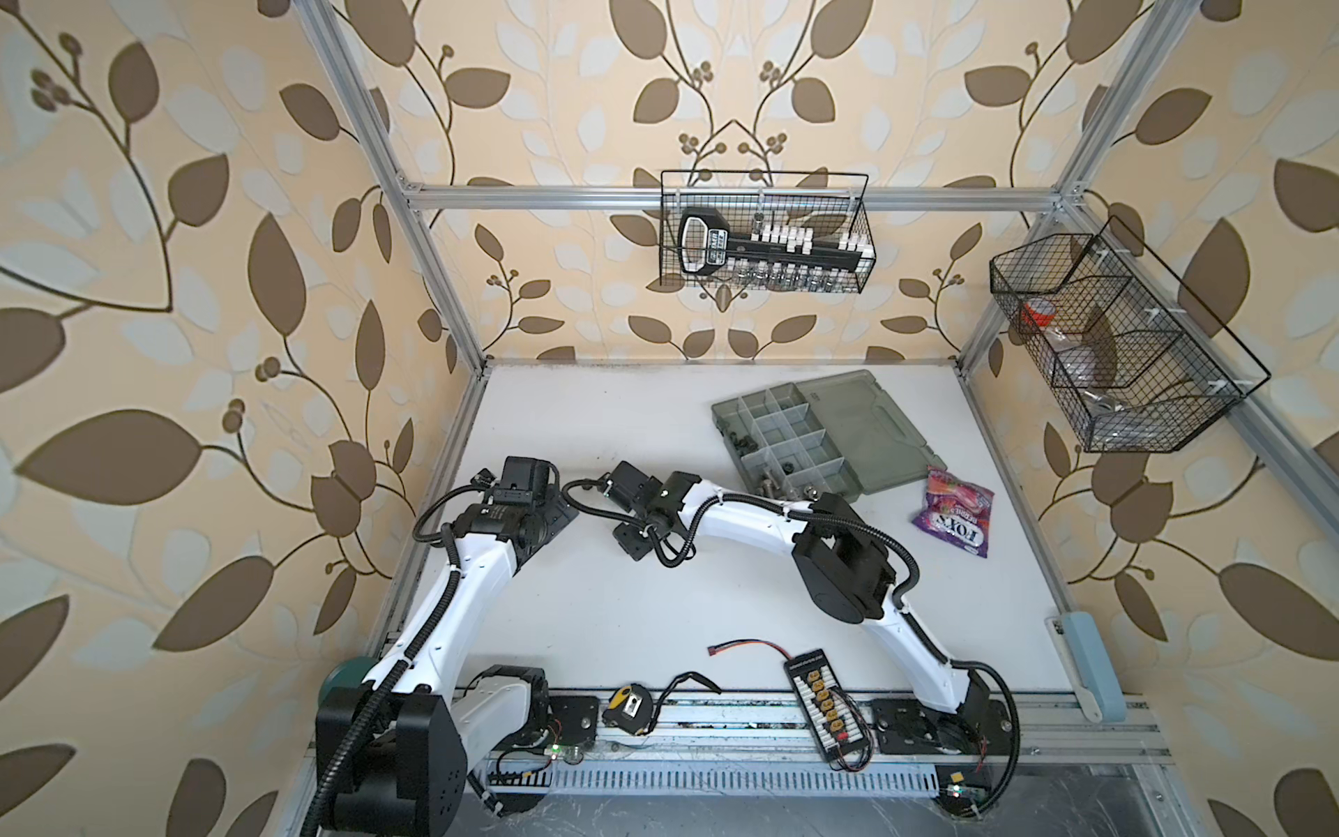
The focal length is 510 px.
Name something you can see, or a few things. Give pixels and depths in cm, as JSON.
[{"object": "grey compartment organizer box", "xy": [846, 429], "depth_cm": 109.0}, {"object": "yellow black tape measure", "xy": [629, 700], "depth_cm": 75.0}, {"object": "red black cable", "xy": [718, 646], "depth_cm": 82.7}, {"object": "black charger board", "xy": [811, 674], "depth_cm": 77.9}]
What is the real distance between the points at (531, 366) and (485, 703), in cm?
80.3
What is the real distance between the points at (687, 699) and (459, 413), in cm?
80.6
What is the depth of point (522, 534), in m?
0.59
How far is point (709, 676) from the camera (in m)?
0.80
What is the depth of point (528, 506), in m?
0.65
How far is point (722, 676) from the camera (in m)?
0.80
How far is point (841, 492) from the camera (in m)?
1.01
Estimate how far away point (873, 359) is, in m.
1.25
